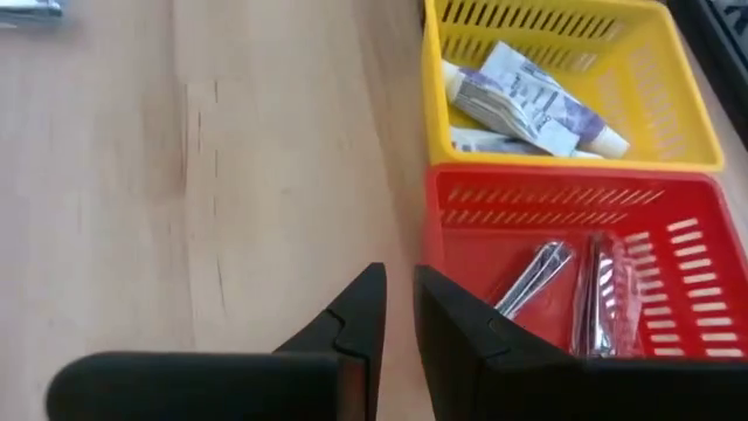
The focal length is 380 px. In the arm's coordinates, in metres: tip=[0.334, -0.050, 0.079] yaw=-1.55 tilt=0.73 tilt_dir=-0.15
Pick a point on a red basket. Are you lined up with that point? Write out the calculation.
Red basket: at (561, 235)
Spot straight below the gripper: (366, 310)
Gap right in the picture: about 0.117 m
Gap up in the picture: about 0.045 m
Picture right, in the arm's axes = (cos(yaw), sin(yaw)) = (cos(-1.55), sin(-1.55)) = (0.021, -1.000)
Picture up, in the arm's axes = (-sin(yaw), cos(yaw)) = (1.000, 0.021)
Move = gap right * picture right + gap up * picture up = 0.117 * (0.021, -1.000) + 0.045 * (1.000, 0.021) = (0.047, -0.116) m
Target = tip + move = (0.334, -0.050) + (0.047, -0.116) = (0.381, -0.166) m
Length of the move = sqrt(0.047^2 + (-0.116)^2) = 0.125 m
Lined up (within 0.02 m)? 0.125 >= 0.02, so no
